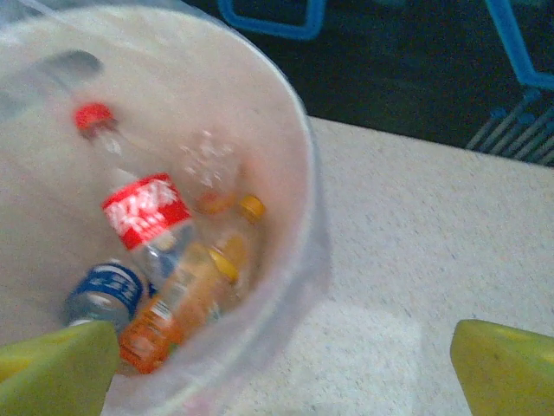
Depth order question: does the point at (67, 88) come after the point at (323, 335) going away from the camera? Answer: no
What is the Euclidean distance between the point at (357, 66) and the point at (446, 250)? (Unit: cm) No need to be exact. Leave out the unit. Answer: 28
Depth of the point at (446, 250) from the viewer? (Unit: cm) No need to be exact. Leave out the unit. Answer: 47
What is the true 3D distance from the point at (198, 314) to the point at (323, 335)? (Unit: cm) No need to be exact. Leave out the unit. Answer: 20
